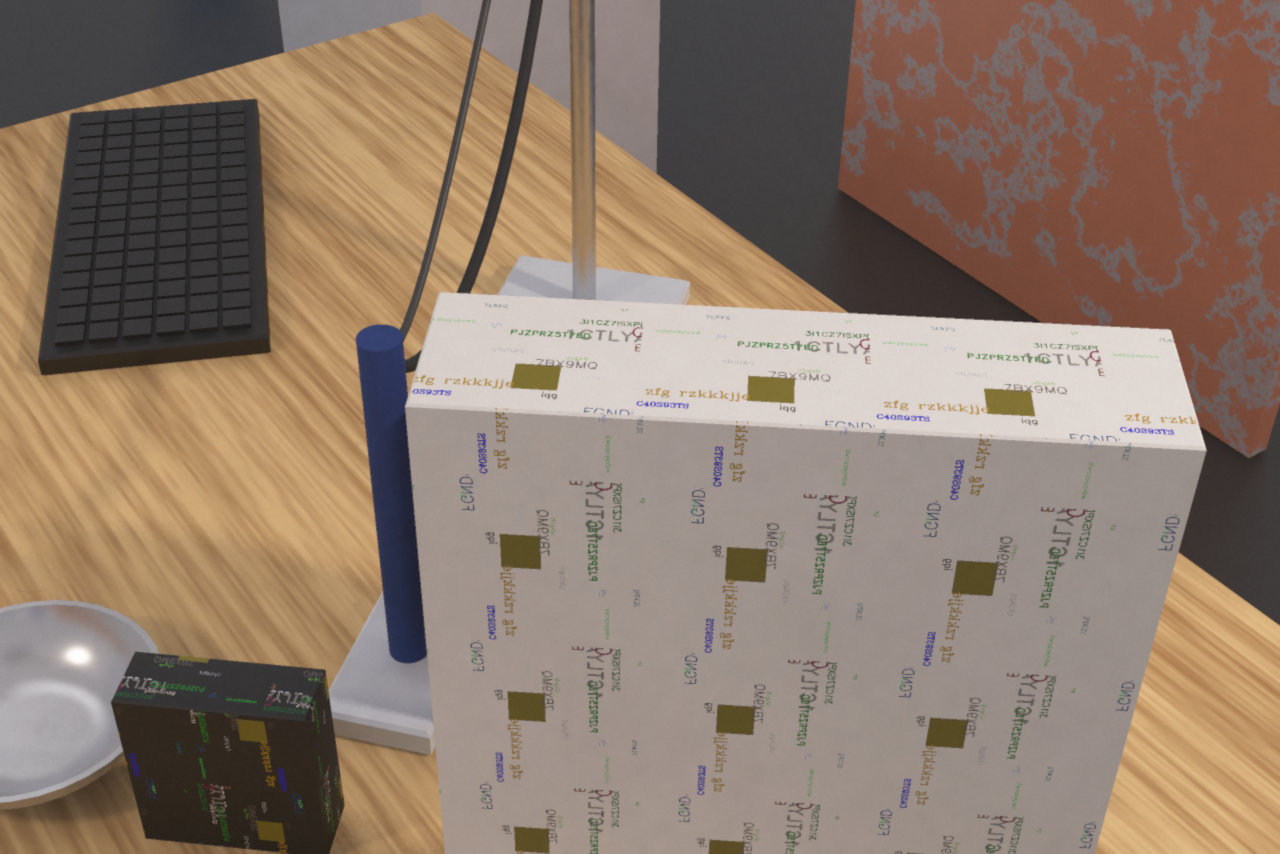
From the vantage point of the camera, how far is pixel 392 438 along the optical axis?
71.8 centimetres

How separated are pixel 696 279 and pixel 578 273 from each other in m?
0.101

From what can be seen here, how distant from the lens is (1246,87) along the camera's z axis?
183.9 centimetres

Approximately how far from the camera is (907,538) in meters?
0.491

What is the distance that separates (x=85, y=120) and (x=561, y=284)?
391mm

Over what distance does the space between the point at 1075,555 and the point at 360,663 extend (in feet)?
1.331

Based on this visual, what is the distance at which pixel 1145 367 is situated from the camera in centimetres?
49.2

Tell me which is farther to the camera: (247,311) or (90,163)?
(90,163)

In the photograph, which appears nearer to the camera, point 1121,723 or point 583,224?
point 1121,723

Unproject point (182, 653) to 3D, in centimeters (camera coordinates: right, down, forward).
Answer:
(-21.8, 10.8, 82.3)

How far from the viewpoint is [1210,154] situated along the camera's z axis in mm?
1911

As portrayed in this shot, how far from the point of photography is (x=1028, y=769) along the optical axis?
1.793ft

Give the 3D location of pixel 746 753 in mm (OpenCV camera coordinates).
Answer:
(34, 104, 551)

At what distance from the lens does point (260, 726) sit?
2.239 ft

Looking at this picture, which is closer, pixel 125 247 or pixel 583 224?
pixel 583 224

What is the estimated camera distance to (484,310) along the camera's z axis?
51.0 cm
